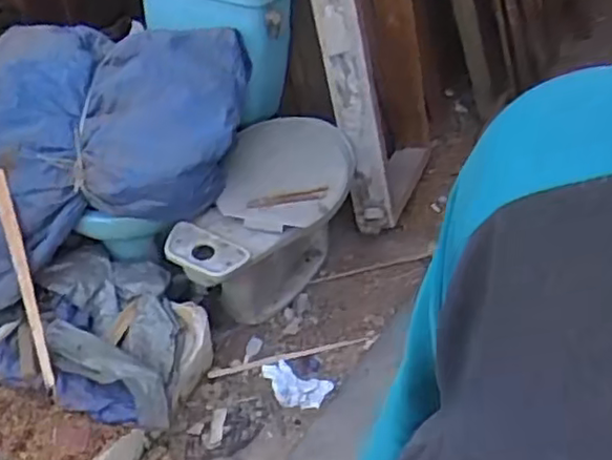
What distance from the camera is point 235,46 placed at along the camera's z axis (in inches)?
71.12

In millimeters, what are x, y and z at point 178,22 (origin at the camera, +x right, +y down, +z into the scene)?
(-322, -525, 1792)

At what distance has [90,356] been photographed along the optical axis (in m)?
1.632

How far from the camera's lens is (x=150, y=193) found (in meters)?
1.620

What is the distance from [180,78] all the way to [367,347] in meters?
0.851

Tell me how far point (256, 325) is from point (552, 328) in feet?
5.746

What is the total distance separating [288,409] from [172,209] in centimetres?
57.3

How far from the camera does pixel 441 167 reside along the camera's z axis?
2577 mm

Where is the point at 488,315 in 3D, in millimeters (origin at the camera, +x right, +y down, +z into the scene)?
(73, 34, 274)

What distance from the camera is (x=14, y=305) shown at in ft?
5.670

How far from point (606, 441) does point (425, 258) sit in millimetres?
1899

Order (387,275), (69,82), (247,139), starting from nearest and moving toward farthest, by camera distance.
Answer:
(69,82) → (247,139) → (387,275)

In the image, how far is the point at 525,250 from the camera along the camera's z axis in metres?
0.251

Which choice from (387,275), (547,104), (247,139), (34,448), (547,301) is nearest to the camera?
(547,301)

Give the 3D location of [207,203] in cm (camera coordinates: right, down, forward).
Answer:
(-24.0, -6.5, 170.0)

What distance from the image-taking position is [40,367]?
1633 mm

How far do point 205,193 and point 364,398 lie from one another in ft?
2.075

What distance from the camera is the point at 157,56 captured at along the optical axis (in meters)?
1.728

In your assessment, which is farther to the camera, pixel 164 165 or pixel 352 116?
pixel 352 116

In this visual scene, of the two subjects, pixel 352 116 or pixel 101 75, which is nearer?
pixel 101 75

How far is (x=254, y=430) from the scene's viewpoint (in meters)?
1.693

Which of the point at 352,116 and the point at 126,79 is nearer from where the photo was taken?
the point at 126,79

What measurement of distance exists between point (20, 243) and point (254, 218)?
1.838 feet
